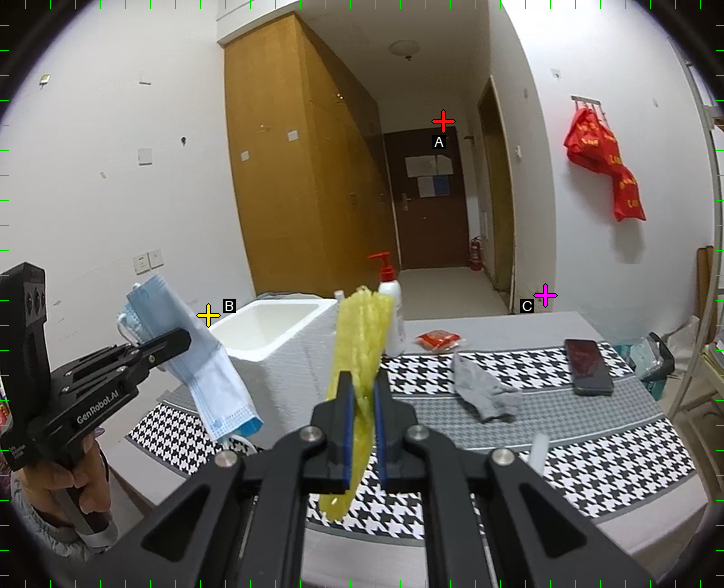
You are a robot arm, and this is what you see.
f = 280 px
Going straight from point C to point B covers 6.4 feet.
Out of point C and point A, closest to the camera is point C.
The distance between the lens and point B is 4.6 feet.
